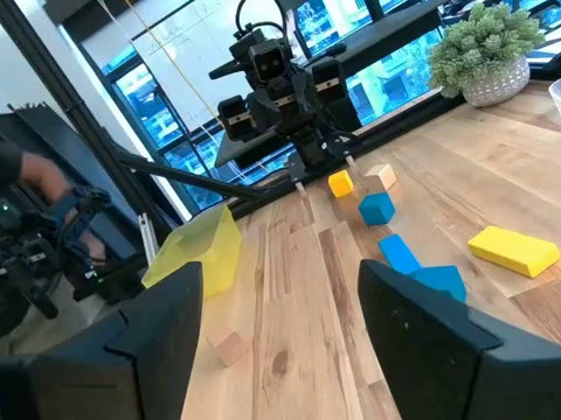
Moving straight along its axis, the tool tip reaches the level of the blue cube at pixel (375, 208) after 34.6 centimetres.
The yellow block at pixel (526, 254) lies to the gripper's right.
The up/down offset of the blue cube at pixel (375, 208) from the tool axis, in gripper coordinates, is 10.5 centimetres down.
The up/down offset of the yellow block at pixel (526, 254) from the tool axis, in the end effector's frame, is 8.1 centimetres down.
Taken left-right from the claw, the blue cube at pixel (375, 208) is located 14.5 centimetres right.
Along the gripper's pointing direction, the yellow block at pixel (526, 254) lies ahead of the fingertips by 17.1 centimetres.
